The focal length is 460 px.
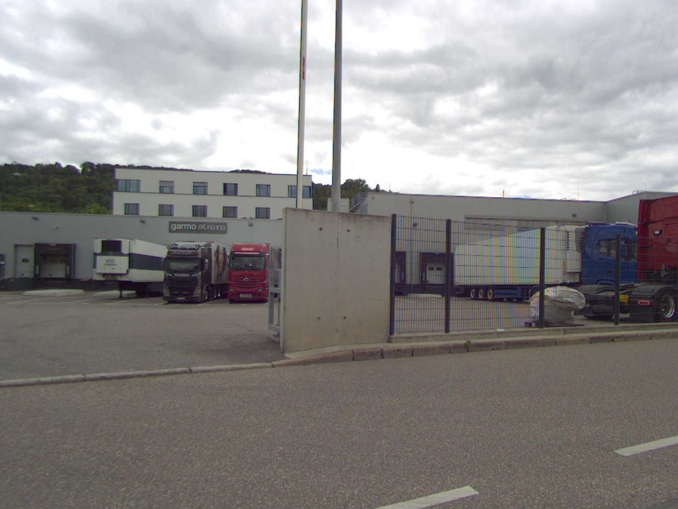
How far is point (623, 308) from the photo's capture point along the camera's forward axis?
13.1 m

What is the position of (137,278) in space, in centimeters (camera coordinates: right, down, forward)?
(-1566, 182, 3695)

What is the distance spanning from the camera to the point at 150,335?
8595mm

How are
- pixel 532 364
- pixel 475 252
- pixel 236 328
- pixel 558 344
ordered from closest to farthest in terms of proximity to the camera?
pixel 532 364 < pixel 558 344 < pixel 236 328 < pixel 475 252

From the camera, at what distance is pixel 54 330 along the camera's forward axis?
9.02 metres

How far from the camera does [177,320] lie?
10.9m

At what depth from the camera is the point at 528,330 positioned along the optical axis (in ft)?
30.8

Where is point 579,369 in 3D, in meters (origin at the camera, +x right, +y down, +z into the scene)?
(3.56, 1.62, 6.65)

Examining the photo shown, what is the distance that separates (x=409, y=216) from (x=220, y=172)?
132 feet

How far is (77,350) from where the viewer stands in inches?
275

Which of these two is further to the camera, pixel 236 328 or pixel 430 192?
pixel 430 192

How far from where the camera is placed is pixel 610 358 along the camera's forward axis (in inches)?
295

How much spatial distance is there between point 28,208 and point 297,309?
160ft

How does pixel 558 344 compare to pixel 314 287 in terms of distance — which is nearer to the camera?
pixel 314 287

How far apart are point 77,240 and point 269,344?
4560 cm

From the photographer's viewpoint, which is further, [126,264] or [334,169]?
[126,264]

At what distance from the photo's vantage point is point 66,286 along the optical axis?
4201 cm

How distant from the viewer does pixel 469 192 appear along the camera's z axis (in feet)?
160

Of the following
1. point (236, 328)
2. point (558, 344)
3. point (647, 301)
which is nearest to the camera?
point (558, 344)

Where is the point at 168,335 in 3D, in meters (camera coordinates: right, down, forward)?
(-3.07, 1.42, 8.50)

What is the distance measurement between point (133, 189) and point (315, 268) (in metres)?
76.6

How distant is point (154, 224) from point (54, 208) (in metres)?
9.51

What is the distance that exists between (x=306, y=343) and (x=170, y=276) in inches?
962
